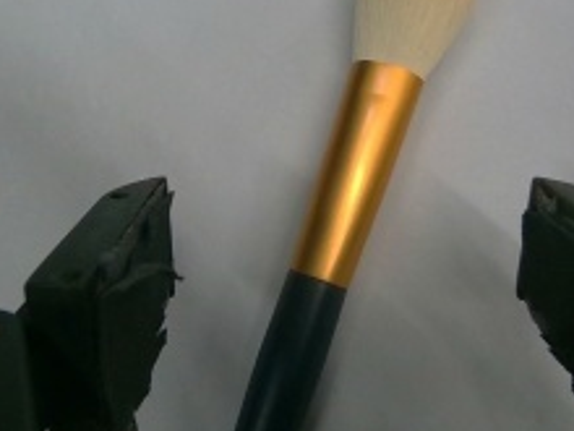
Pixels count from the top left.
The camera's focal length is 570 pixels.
What's the depth to the brush located at 356,178?
[A] 11.3 cm
[B] 21.2 cm
[C] 3.2 cm
[D] 6.0 cm
=> A
What's the depth to the spot at pixel 87,244?
[A] 14.8 cm
[B] 57.7 cm
[C] 29.3 cm
[D] 7.5 cm
=> D
What's the depth to the spot at pixel 256,43?
[A] 13.1 cm
[B] 7.2 cm
=> A
What's the depth to the spot at pixel 241,56?
[A] 13.1 cm
[B] 6.0 cm
[C] 2.8 cm
=> A
What's the depth to the spot at pixel 363,14?
[A] 22.4 cm
[B] 12.0 cm
[C] 79.1 cm
[D] 42.1 cm
=> B
What's the depth to the spot at pixel 100,220?
[A] 14.1 cm
[B] 8.2 cm
[C] 4.8 cm
=> B
Find the depth of the spot at pixel 327,252.
[A] 11.1 cm
[B] 6.6 cm
[C] 3.9 cm
[D] 18.8 cm
=> A
How much distance lies between the spot at pixel 562,108 and the brush located at 356,178, point to point?
[A] 4.9 cm
[B] 17.2 cm
[C] 9.2 cm
=> A
